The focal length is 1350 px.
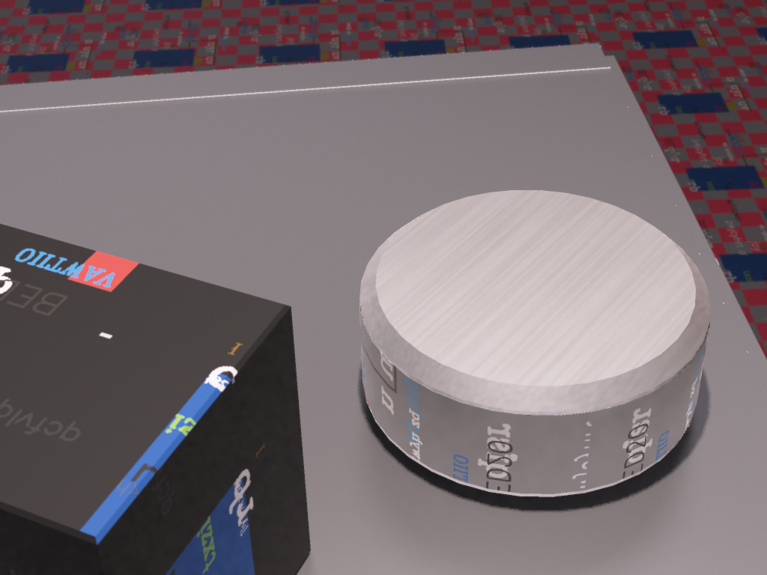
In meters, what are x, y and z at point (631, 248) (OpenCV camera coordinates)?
(0.062, -0.010, 0.337)

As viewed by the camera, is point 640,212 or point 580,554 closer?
point 580,554

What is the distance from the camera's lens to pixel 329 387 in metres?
0.351

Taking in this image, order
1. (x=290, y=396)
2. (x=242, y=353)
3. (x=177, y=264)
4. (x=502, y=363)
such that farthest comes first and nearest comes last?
1. (x=177, y=264)
2. (x=502, y=363)
3. (x=290, y=396)
4. (x=242, y=353)

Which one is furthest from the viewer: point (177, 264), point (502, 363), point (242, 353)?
point (177, 264)

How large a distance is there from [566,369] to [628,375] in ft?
0.045

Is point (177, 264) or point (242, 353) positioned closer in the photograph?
point (242, 353)

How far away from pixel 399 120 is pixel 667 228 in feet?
0.335

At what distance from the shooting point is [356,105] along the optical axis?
1.518 ft

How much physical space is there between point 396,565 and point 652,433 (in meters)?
0.066

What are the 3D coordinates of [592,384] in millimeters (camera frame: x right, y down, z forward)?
(46, 21, 298)

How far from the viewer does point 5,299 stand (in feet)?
0.869

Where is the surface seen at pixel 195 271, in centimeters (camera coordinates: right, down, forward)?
(-5.4, -0.5, 39.1)

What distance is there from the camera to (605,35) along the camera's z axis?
9.610 feet

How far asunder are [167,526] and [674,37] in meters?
2.822

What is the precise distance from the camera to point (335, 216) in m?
0.411

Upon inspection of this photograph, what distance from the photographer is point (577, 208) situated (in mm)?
351

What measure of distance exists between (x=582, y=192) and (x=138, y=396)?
0.211 metres

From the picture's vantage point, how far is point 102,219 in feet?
1.352

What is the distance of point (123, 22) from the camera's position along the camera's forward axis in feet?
9.914

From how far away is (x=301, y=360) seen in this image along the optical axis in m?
0.359

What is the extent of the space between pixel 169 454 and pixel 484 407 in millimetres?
90

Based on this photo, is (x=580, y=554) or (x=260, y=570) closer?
(x=260, y=570)
